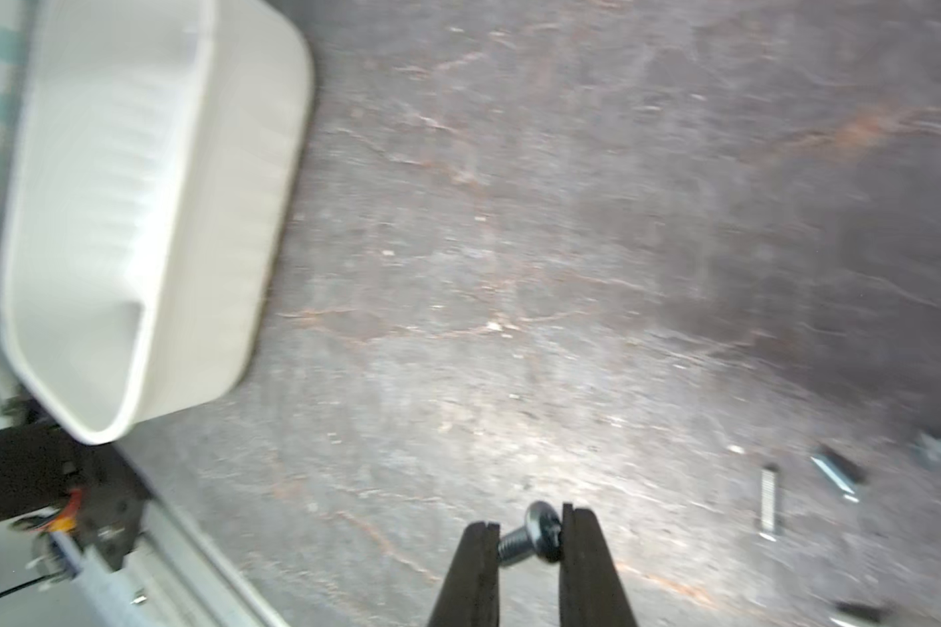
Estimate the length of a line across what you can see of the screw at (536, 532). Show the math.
True span ≈ 1.2 cm
Edges: (504, 535), (561, 530)
Span in the image = √((561 − 504)² + (535 − 530)²) = 57 px
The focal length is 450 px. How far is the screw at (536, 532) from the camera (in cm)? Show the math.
Depth = focal length × true span / span in the image = 450 × 1.2 / 57 = 9.5 cm
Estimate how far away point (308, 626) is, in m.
0.262
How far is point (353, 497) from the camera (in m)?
0.248
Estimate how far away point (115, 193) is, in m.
0.312
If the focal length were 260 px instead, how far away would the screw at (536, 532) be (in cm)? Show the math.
Depth = focal length × true span / span in the image = 260 × 1.2 / 57 = 5.5 cm
